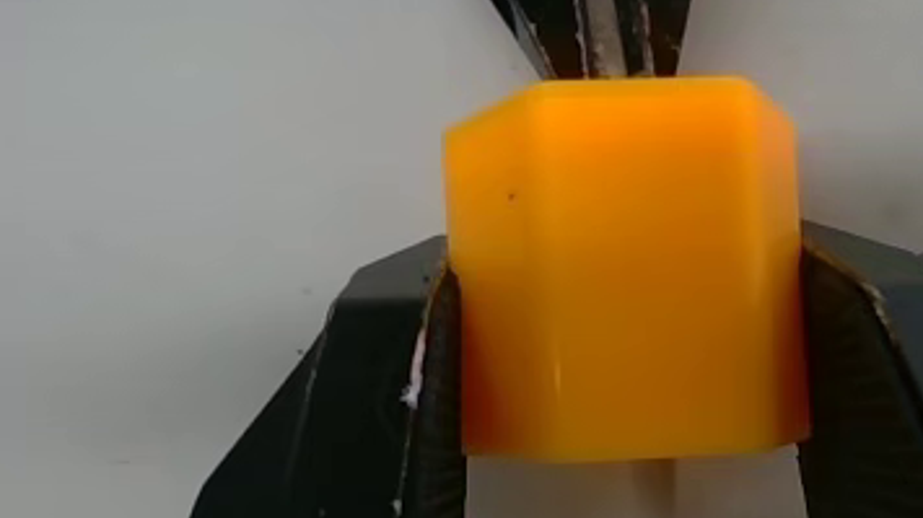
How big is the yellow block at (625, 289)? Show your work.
Real size ~ 2.9 cm
Edges: (617, 81), (632, 456)
Apparent size = sqrt((632 - 617)**2 + (456 - 81)**2) = 375 px
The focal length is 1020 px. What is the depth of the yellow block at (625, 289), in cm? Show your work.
Depth = focal length * real size / apparent size = 1020 * 2.9 / 375 = 7.9 cm
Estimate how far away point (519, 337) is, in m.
0.08
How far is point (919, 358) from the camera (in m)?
0.07
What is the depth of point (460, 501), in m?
0.09
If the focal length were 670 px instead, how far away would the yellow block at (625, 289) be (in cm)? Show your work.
Depth = focal length * real size / apparent size = 670 * 2.9 / 375 = 5.2 cm
